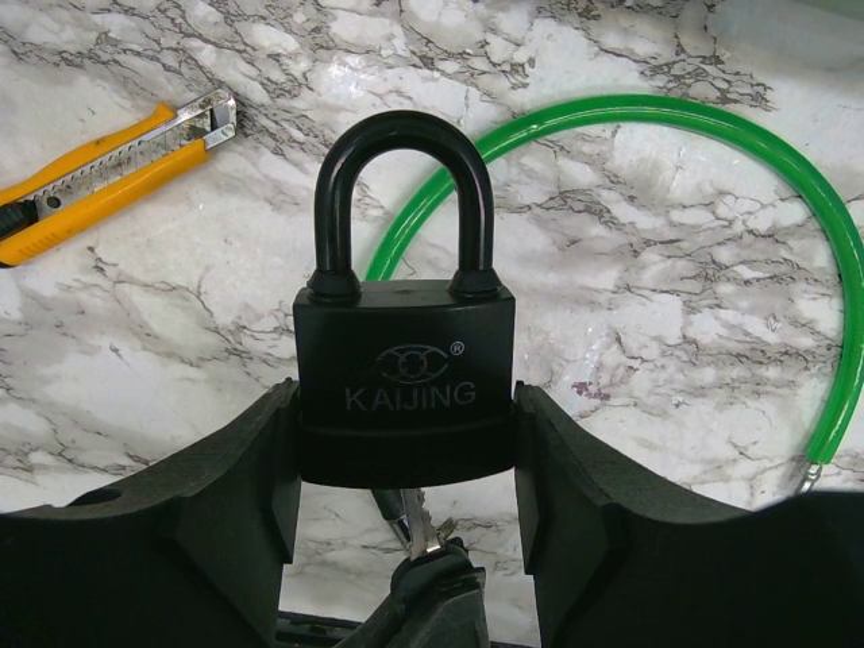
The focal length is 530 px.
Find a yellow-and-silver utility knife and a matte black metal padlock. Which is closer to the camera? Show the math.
Yellow-and-silver utility knife: at (115, 169), depth ≈ 23.3 cm
Matte black metal padlock: at (407, 361), depth ≈ 12.4 cm
Compare the depths: 12.4 < 23.3
Closer to the camera: matte black metal padlock
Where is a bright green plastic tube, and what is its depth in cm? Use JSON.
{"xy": [706, 120], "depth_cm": 24.9}
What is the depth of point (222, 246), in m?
0.26
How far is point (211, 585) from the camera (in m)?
0.08
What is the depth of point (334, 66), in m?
0.24
